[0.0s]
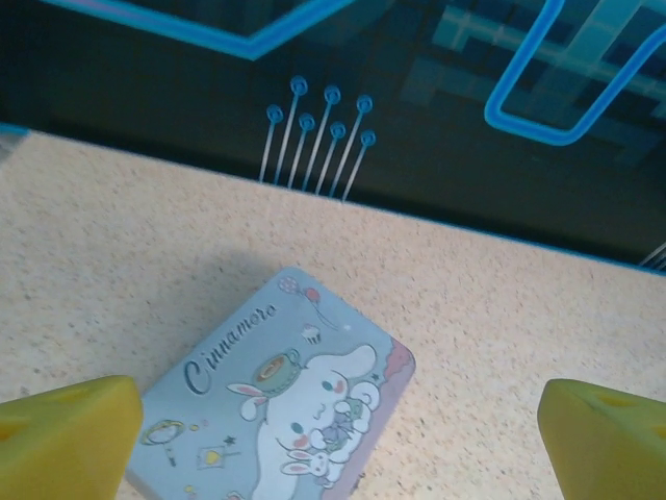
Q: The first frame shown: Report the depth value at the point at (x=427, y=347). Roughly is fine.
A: 410 millimeters.
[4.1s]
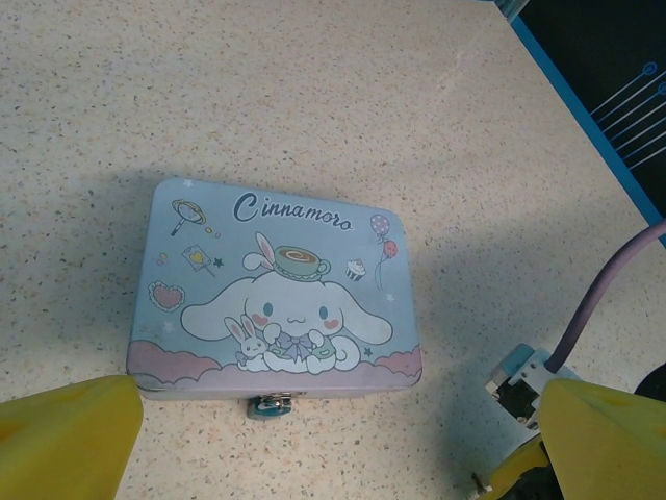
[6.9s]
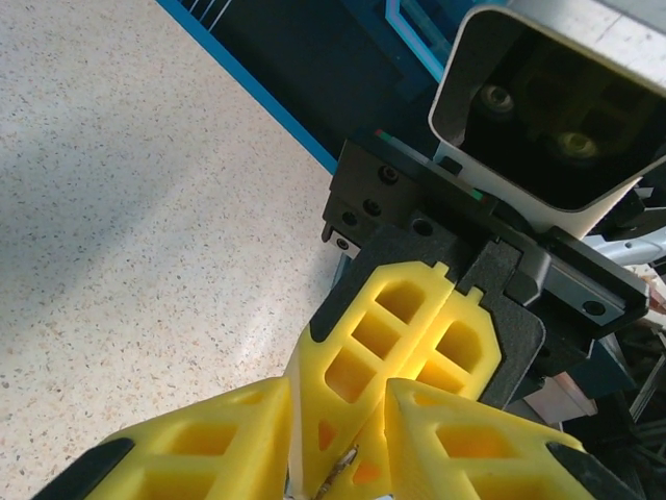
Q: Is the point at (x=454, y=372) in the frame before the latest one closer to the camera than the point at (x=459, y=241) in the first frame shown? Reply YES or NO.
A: YES.
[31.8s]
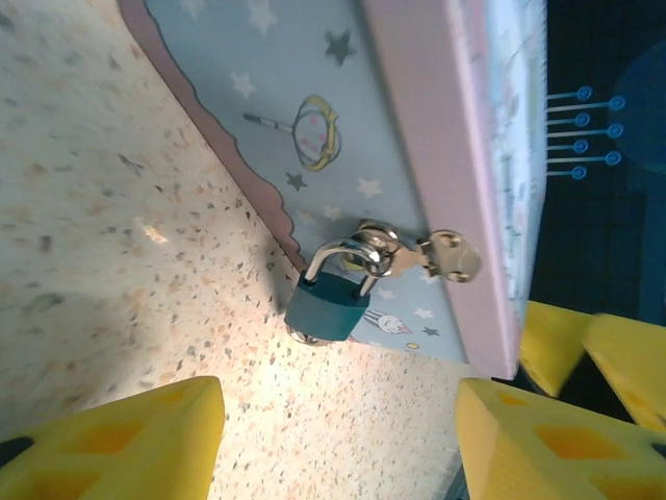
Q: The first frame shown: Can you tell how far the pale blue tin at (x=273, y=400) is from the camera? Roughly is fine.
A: 255 millimeters.
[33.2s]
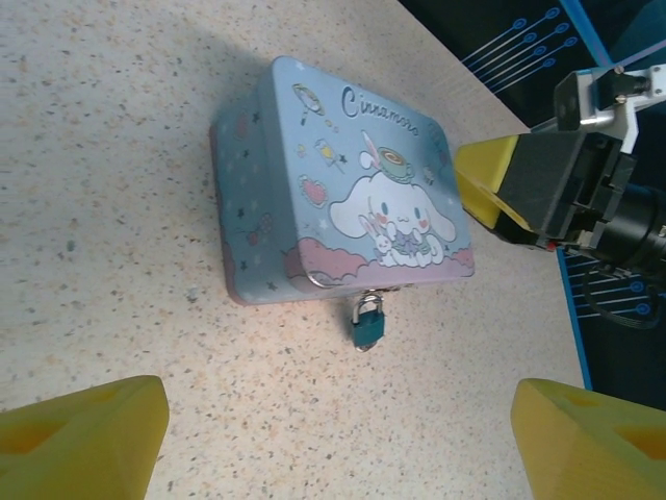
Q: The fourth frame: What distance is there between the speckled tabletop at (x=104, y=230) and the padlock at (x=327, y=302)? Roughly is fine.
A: 65 millimeters.
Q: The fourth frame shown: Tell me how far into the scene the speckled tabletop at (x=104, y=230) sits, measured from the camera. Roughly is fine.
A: 92 millimeters.
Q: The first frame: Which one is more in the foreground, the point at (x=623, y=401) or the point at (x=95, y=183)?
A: The point at (x=623, y=401).
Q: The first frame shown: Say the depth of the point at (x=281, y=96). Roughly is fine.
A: 442 millimeters.
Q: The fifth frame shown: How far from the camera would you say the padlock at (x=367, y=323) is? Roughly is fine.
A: 284 millimeters.
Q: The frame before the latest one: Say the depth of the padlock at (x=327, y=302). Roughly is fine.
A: 128 millimeters.
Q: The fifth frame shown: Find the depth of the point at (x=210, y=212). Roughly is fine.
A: 249 millimeters.
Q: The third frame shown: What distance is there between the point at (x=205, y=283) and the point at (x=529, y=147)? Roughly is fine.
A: 331 millimeters.
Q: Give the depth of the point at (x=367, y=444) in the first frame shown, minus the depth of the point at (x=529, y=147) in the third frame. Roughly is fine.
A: 163 millimeters.
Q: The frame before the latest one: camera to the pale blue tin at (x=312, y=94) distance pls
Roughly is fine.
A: 87 millimeters.
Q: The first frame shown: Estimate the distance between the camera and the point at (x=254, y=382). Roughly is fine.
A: 258 millimeters.
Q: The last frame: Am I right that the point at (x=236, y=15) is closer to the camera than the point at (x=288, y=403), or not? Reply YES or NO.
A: NO.
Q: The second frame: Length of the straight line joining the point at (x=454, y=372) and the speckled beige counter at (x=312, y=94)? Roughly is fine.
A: 316 millimeters.
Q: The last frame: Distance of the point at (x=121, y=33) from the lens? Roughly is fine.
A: 238 millimeters.
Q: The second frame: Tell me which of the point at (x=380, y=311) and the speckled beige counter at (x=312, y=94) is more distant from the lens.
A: The speckled beige counter at (x=312, y=94).
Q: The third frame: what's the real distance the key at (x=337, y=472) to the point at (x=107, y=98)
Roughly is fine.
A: 434 millimeters.
